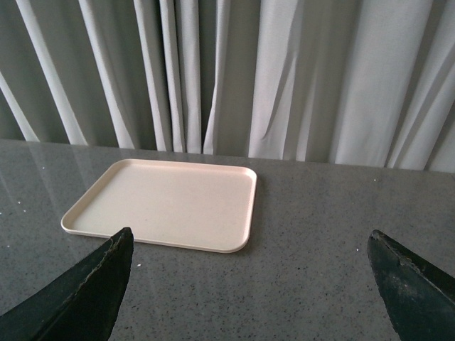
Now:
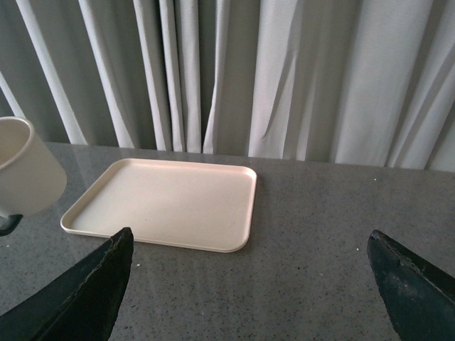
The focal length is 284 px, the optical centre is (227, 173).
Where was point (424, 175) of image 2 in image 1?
[424, 176]
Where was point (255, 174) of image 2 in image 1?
[255, 174]
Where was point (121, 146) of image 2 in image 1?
[121, 147]
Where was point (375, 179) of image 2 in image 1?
[375, 180]
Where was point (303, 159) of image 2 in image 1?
[303, 160]
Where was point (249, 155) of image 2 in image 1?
[249, 155]
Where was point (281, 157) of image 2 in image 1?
[281, 157]
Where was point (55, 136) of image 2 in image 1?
[54, 136]
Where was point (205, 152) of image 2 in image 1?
[205, 152]
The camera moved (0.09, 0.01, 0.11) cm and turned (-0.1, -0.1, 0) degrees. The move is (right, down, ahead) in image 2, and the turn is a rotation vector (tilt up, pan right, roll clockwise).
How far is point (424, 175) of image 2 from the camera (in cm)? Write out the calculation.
Same point in image 1: (424, 176)
Lens distortion: small
Without the rotation = (424, 176) rotated by (0.1, 0.1, 0) degrees = (425, 176)
Parallax in x = 425 - 424 = 1 px, too small to triangulate
Depth ≈ 57.5 cm
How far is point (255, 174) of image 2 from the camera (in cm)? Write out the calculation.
Same point in image 1: (255, 174)
Lens distortion: small
Without the rotation = (255, 174) rotated by (0.1, 0.1, 0) degrees = (256, 174)
Parallax in x = 256 - 255 = 1 px, too small to triangulate
Depth ≈ 56.8 cm
